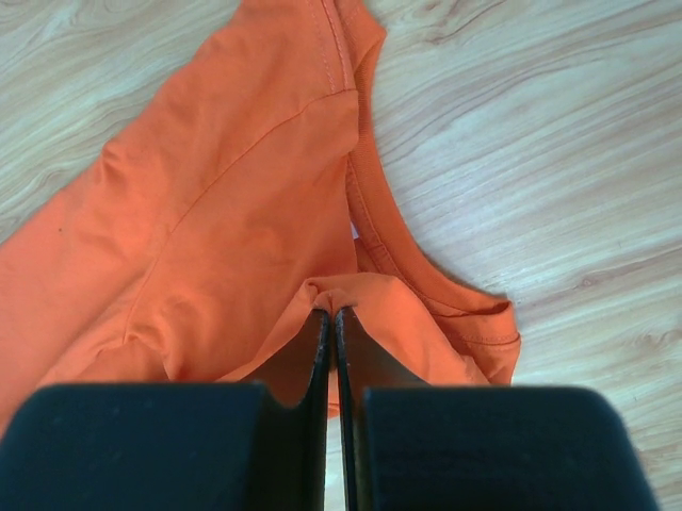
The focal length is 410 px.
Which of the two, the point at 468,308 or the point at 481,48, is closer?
the point at 481,48

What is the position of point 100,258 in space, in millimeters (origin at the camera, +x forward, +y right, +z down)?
(261, -150, 3)

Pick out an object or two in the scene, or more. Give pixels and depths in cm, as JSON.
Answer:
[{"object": "collar", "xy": [374, 214], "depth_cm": 23.9}, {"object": "orange shirt", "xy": [234, 191], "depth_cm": 22.6}]

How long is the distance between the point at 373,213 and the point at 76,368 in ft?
0.764

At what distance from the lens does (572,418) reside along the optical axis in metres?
0.032

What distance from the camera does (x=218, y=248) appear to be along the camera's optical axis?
0.800 feet

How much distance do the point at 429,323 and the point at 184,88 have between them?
0.181 m

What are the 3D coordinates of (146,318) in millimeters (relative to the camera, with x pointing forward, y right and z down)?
(268, -124, 43)

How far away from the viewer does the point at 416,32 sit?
0.204m

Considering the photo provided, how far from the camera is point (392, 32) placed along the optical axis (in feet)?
0.674

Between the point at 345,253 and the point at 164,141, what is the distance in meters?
0.118

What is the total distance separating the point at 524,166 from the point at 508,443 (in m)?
0.220

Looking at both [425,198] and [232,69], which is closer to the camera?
[232,69]

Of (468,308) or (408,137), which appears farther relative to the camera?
(468,308)

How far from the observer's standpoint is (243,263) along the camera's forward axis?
0.817 feet

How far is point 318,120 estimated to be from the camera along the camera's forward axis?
0.204 m

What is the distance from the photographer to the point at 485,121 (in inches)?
8.53

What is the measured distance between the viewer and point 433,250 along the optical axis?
245mm
